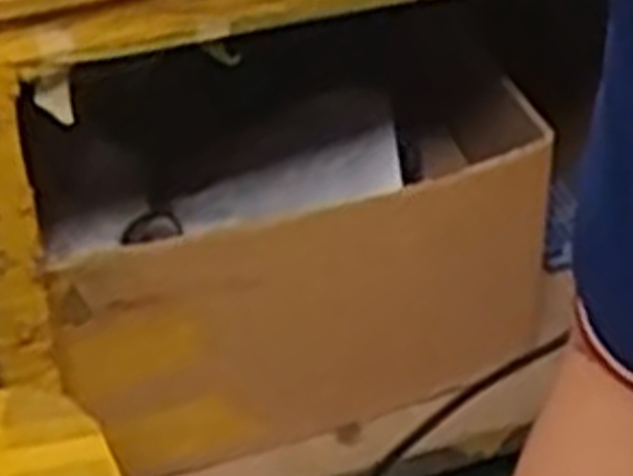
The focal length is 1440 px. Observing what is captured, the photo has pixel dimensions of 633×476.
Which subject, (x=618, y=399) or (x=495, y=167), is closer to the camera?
(x=618, y=399)

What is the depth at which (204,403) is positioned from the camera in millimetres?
1033

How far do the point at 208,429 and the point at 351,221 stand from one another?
0.186 m

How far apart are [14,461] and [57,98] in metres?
0.202

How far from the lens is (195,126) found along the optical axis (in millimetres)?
1175

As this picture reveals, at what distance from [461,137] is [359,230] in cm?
26.1

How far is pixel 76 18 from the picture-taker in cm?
78.2

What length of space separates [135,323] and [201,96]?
0.257 meters

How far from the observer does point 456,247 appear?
1047 mm

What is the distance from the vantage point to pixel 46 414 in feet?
2.750

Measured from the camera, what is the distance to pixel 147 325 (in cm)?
97.8

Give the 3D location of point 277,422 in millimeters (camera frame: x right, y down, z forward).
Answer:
(-28, 135, 1072)

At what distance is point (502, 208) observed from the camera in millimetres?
1040

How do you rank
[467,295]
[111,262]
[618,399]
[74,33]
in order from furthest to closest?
[467,295]
[111,262]
[74,33]
[618,399]

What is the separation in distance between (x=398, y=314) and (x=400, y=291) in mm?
22

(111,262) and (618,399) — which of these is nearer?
(618,399)

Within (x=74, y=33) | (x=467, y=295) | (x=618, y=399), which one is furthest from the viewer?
(x=467, y=295)

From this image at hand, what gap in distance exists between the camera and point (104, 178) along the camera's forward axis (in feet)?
3.842

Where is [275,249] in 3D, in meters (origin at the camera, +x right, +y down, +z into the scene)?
(-0.028, 0.008, 0.988)

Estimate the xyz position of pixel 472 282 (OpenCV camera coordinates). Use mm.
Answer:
(116, 33, 1074)

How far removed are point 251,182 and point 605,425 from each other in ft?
2.656

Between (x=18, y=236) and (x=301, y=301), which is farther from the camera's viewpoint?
(x=301, y=301)

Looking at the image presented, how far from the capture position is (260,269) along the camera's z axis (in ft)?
3.257
